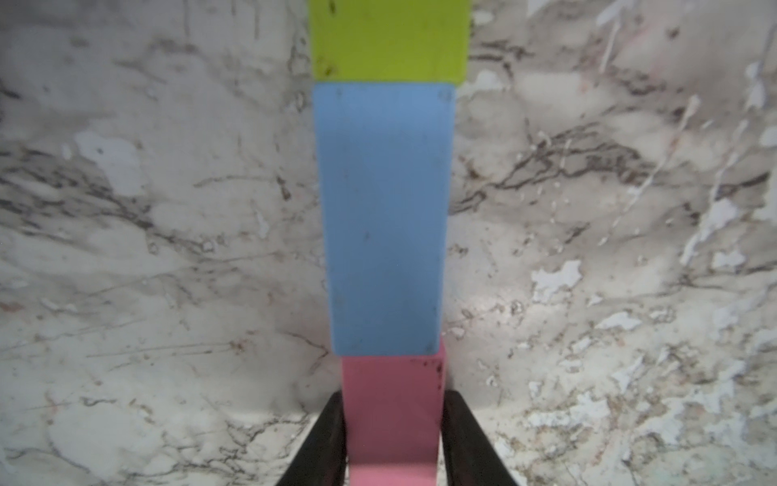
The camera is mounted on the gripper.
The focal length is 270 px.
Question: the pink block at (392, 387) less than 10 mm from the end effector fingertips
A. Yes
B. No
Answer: B.

